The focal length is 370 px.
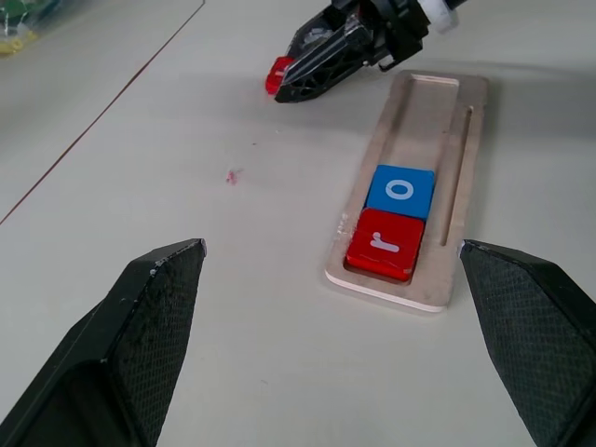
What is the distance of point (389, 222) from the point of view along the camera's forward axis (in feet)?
0.595

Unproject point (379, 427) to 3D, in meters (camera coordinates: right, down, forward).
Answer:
(0.031, 0.078, 0.139)

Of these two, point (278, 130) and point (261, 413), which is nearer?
point (261, 413)

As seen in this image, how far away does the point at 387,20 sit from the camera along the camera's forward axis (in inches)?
8.12

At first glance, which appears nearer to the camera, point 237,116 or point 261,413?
point 261,413

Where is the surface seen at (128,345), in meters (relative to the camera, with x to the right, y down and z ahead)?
(-0.028, 0.020, 0.061)

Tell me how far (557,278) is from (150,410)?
0.082 m

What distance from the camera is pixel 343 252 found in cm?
17.9

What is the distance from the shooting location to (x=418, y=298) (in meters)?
0.164

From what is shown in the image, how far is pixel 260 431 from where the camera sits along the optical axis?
0.456ft

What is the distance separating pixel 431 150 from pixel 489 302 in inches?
5.47

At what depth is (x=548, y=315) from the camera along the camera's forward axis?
0.218ft

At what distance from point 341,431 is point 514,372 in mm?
82

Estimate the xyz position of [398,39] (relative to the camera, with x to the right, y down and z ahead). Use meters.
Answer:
(0.058, -0.108, 0.213)

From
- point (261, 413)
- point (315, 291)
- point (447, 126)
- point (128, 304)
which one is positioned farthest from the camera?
point (447, 126)

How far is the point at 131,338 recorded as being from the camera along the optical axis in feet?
0.203

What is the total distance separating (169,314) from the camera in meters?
0.076

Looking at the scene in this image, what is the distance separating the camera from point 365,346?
0.157 m

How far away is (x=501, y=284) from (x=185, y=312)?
7.3cm

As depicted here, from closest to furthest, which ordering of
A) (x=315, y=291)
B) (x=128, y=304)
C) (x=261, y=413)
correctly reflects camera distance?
(x=128, y=304) → (x=261, y=413) → (x=315, y=291)

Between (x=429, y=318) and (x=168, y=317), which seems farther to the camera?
(x=429, y=318)
